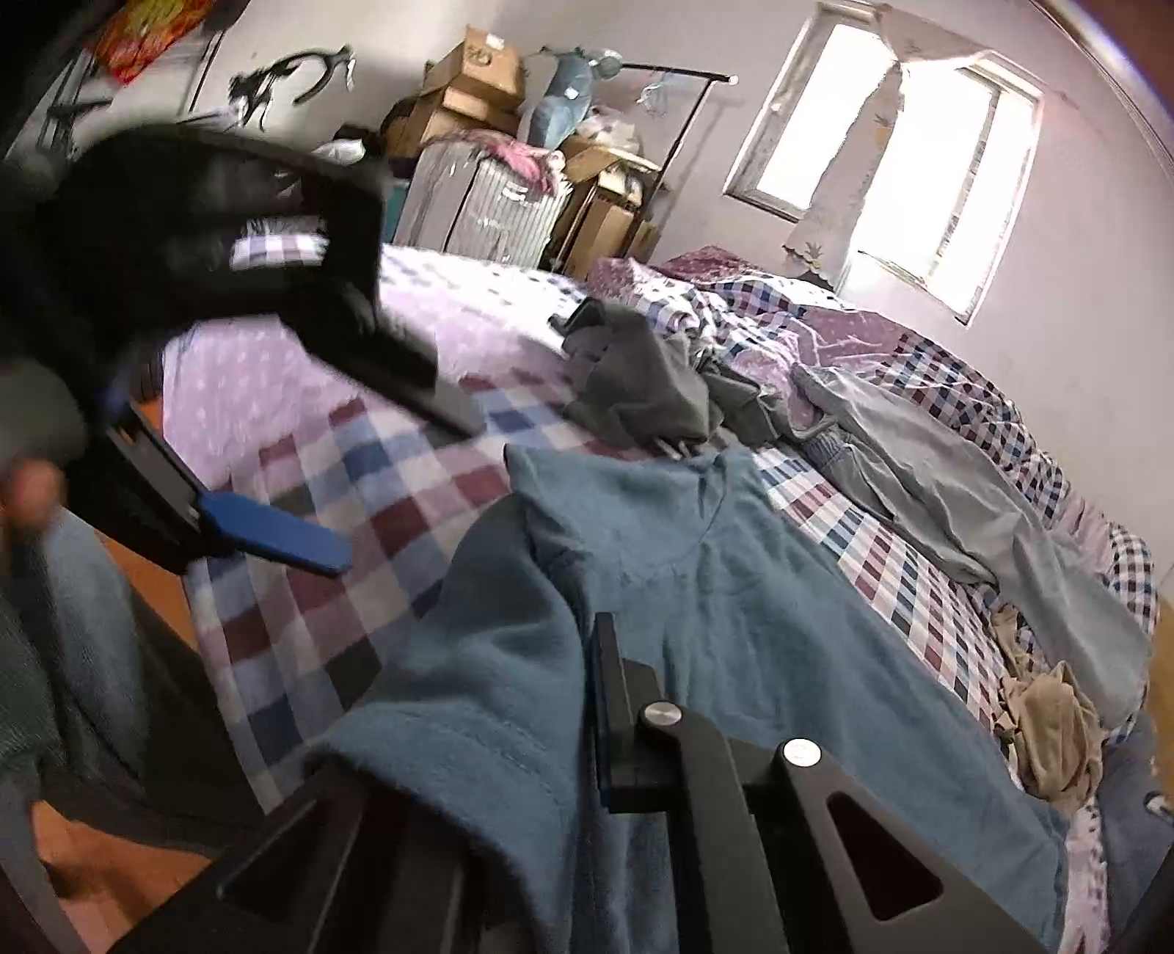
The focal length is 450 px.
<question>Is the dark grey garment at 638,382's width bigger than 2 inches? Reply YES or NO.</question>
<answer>YES</answer>
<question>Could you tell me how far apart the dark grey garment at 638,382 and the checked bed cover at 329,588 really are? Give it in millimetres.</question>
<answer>235 millimetres</answer>
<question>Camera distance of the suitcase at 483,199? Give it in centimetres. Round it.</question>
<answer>101 centimetres</answer>
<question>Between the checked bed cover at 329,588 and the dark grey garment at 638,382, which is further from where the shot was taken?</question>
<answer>the dark grey garment</answer>
